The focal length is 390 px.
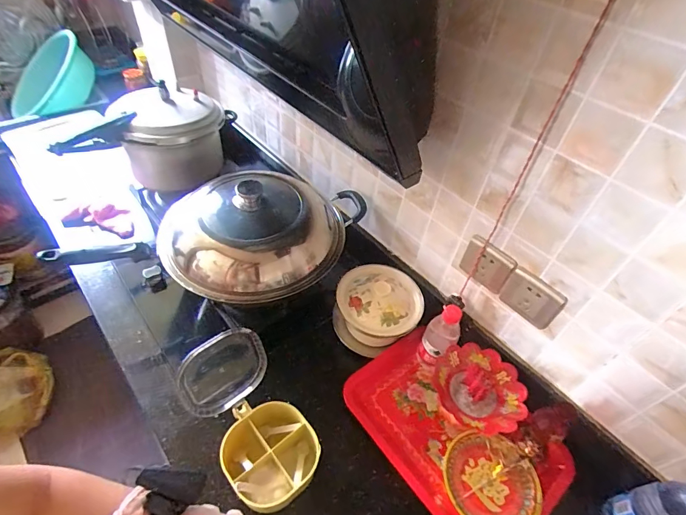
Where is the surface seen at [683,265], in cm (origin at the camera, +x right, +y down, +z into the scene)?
(41.0, 1.0, 46.3)

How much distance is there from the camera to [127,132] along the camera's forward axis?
859 mm

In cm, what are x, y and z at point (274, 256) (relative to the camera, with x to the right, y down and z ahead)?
(-12.9, -0.2, 72.2)

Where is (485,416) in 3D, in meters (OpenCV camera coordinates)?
(0.251, 0.280, 0.678)

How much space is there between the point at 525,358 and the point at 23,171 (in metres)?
1.595

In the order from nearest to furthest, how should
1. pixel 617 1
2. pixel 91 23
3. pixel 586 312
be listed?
pixel 617 1 < pixel 586 312 < pixel 91 23

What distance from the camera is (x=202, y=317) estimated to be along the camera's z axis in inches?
41.59

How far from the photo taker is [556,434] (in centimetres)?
59.4

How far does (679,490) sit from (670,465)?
50 mm

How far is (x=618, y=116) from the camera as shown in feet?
1.458

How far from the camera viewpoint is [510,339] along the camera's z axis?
0.730 metres

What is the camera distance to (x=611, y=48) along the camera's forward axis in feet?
1.387

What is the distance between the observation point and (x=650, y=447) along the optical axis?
59.8cm

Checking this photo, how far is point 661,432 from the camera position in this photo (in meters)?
0.574

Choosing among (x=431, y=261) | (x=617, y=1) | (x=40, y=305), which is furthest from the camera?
(x=40, y=305)

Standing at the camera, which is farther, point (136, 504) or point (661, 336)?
point (661, 336)

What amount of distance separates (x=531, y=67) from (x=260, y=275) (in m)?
0.539

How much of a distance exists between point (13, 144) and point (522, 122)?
149.3cm

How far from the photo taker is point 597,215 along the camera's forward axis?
20.35 inches

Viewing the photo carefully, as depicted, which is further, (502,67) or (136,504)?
(502,67)

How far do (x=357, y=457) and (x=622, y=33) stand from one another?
0.715m

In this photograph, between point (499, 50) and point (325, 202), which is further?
point (325, 202)

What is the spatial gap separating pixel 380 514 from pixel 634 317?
1.617 ft
